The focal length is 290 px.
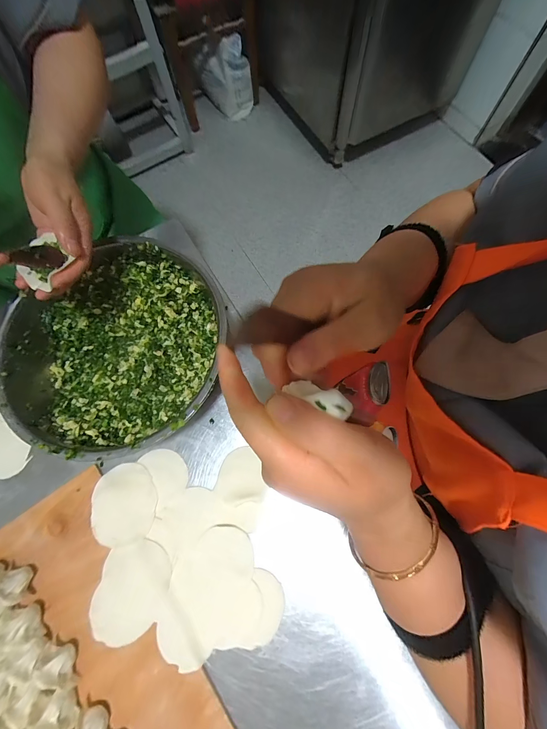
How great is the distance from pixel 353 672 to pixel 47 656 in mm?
332

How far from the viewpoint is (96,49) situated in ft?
1.193

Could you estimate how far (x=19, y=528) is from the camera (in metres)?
0.372

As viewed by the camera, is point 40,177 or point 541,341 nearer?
point 541,341

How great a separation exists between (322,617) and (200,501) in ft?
0.642

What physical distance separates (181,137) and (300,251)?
2.521 ft

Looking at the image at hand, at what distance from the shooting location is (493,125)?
119.5 centimetres

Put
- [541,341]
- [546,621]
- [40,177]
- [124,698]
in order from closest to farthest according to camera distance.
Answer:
[546,621] → [541,341] → [40,177] → [124,698]

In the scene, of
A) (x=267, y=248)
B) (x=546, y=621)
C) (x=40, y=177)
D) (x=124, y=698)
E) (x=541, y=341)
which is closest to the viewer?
(x=546, y=621)

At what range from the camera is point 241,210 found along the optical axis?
1.339m

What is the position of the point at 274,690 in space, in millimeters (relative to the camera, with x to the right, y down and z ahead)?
(1, 358, 323)

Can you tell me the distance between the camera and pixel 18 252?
313 millimetres

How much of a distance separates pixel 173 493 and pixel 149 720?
0.225 m

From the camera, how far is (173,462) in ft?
1.295

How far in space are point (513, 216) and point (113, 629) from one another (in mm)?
558

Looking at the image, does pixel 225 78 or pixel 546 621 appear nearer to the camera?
pixel 546 621

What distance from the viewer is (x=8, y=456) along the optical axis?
40.7 centimetres

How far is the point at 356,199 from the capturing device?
4.350 feet

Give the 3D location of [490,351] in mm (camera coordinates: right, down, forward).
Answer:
(154, -9, 210)

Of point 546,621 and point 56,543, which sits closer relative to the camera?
point 546,621

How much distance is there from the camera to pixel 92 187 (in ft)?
1.722

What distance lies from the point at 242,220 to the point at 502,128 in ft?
3.719

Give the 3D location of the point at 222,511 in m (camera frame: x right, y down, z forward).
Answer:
(-0.065, 0.187, 0.374)
